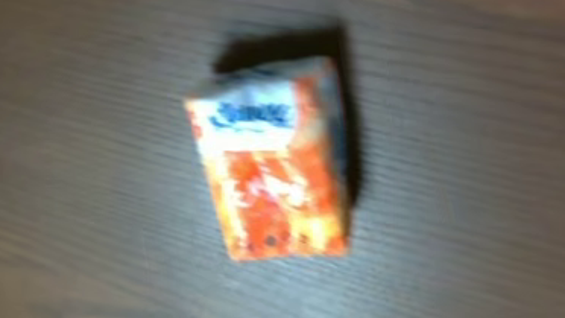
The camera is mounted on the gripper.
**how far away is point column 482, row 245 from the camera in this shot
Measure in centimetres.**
21.0 cm.

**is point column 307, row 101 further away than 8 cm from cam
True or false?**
True.

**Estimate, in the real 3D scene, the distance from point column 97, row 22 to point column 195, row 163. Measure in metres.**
0.073 m.

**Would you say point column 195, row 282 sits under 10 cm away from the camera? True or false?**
False.

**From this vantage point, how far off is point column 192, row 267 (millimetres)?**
251 mm.

